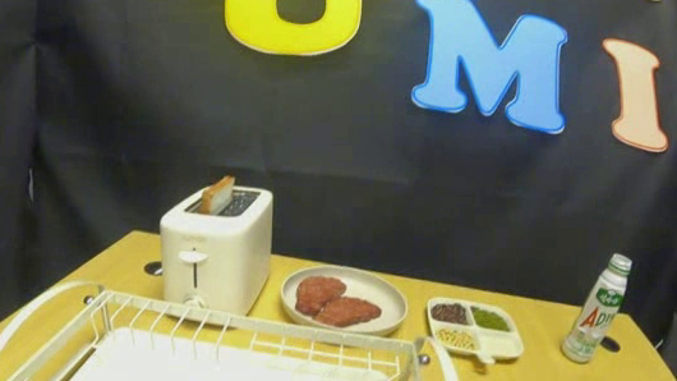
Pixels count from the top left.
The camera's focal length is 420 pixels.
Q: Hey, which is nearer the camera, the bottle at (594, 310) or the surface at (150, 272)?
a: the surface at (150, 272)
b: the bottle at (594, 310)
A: b: the bottle at (594, 310)
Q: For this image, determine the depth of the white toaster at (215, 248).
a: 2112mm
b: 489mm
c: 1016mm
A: b: 489mm
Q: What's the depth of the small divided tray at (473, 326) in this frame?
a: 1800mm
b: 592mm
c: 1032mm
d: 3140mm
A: b: 592mm
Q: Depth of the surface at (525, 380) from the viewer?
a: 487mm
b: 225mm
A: a: 487mm
